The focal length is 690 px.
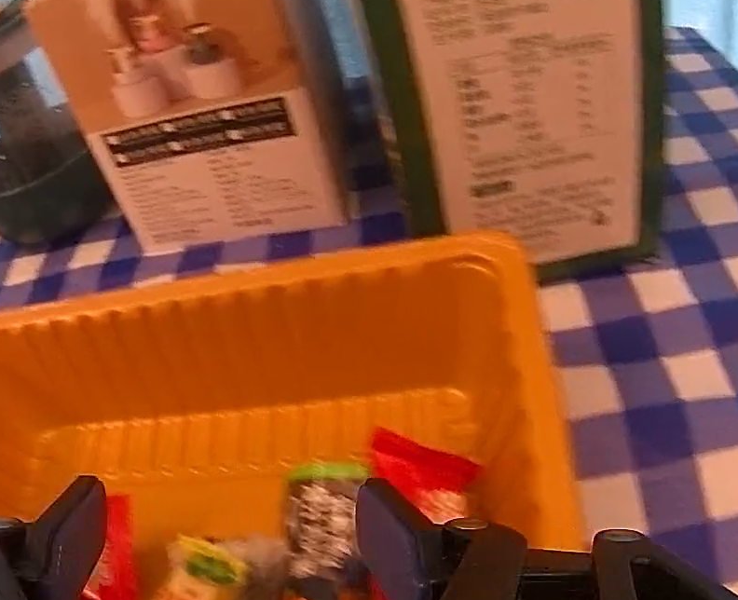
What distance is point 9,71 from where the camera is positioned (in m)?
0.40

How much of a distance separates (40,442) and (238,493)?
0.12 metres

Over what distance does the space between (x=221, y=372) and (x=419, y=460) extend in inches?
4.09

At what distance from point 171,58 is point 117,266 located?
15.2 cm

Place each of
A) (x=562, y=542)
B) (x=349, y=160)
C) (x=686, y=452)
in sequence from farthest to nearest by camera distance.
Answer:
(x=349, y=160)
(x=686, y=452)
(x=562, y=542)

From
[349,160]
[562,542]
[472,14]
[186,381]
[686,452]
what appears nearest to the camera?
[562,542]

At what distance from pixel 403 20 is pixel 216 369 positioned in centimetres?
17.0

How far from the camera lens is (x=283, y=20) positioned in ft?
1.06

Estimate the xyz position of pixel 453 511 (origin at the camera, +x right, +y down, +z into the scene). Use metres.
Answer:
(0.032, 0.075, 0.243)

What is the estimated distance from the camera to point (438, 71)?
0.26 meters

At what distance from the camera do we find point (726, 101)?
0.43m

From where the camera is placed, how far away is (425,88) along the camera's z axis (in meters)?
0.27

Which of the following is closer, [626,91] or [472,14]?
[472,14]

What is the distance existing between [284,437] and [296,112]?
0.17 meters

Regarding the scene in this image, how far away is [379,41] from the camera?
25.2cm

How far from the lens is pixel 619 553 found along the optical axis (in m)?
0.09

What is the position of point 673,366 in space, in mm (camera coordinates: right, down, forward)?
(142, 29, 299)

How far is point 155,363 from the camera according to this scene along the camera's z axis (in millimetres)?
305

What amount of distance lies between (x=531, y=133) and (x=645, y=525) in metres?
0.17

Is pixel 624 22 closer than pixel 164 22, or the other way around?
pixel 624 22

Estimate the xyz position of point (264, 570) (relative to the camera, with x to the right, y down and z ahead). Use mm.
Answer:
(-37, 102, 246)

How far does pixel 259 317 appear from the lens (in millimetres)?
289

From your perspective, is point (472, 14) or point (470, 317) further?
point (470, 317)
